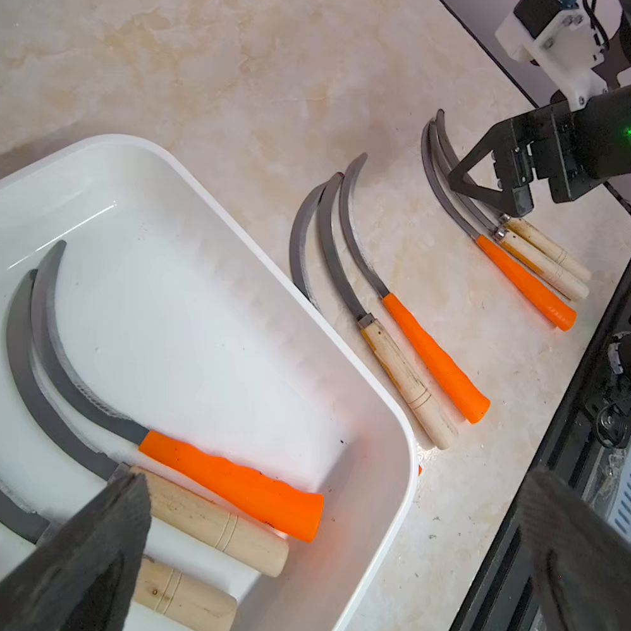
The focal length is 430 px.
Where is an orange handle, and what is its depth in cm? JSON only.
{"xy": [269, 499], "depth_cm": 32.0}
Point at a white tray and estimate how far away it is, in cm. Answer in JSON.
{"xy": [193, 333], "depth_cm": 36.1}
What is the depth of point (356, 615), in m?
0.335
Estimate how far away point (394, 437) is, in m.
0.332
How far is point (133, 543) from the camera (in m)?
0.095
